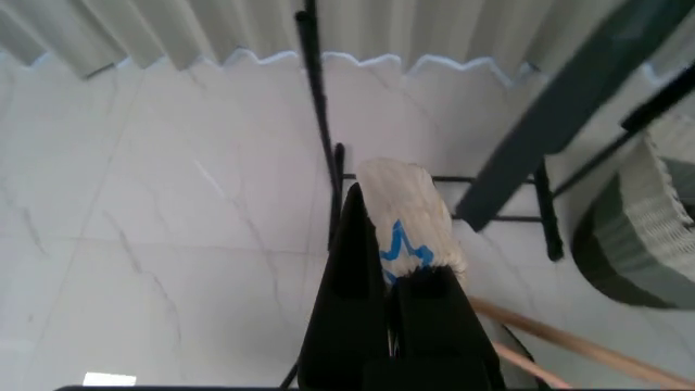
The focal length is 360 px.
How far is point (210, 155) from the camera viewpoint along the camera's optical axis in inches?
51.75

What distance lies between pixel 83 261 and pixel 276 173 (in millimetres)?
702

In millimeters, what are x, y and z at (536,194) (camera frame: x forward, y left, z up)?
(1217, -661, 12)

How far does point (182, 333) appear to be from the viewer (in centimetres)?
106.8

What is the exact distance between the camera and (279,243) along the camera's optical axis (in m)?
1.18

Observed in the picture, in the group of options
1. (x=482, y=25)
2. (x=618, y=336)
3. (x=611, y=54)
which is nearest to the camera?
(x=611, y=54)

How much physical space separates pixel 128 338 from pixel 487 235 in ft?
3.85

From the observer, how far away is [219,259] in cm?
115.9

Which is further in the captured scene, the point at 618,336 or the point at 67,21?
the point at 67,21

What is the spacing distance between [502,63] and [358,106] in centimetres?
59.7

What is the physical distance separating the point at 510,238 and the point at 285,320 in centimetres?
77.6

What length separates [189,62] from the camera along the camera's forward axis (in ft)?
4.84

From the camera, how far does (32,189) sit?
1261 mm

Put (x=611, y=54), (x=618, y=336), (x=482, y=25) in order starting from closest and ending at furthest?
(x=611, y=54)
(x=618, y=336)
(x=482, y=25)

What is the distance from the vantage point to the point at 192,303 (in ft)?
3.62

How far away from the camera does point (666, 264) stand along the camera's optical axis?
80.3 cm

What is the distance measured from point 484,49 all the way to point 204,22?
42.52 inches

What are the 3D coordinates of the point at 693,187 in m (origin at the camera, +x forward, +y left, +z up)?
(0.958, -0.952, 0.031)

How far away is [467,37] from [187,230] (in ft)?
4.04

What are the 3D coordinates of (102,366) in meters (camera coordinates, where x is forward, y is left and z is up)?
(1.032, 0.723, -0.498)

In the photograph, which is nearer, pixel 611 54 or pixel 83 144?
pixel 611 54

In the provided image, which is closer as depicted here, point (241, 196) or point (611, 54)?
point (611, 54)

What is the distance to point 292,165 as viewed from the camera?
4.256 ft
